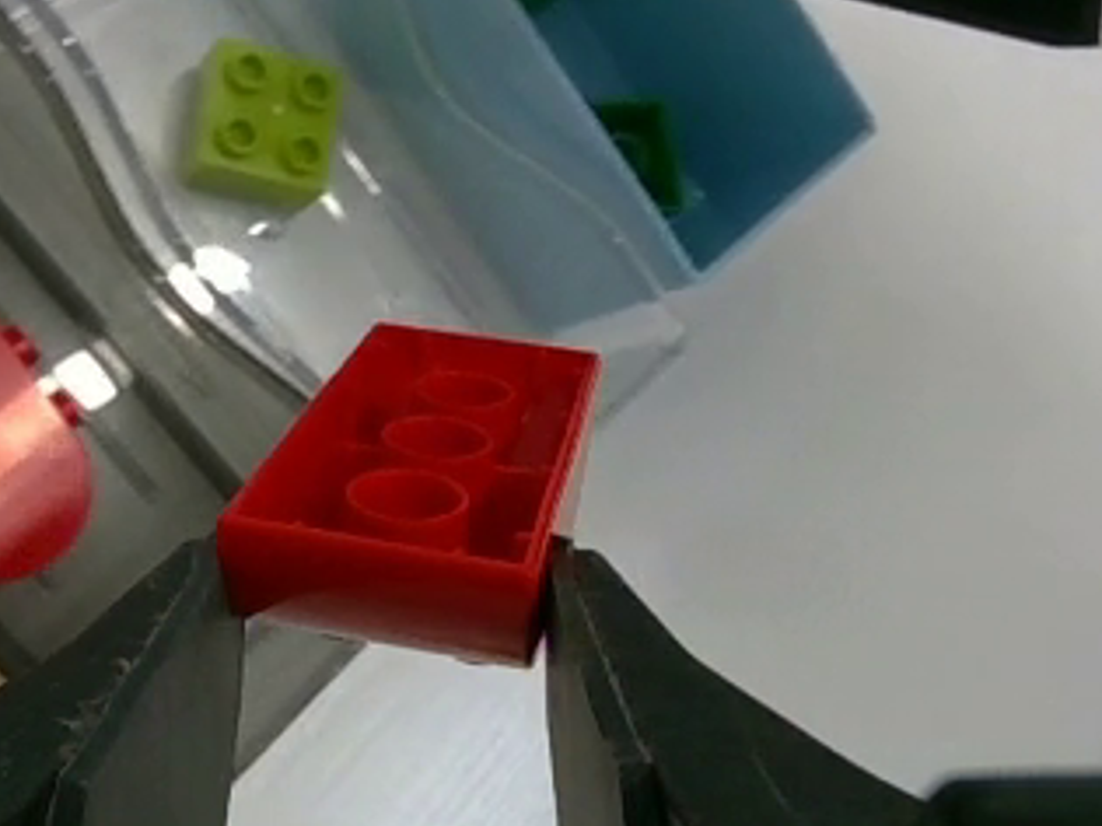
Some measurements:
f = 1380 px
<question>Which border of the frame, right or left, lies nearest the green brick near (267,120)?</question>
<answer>left</answer>
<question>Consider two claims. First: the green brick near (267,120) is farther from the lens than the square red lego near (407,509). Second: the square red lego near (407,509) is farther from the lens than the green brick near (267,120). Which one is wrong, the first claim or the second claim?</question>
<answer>the second claim</answer>
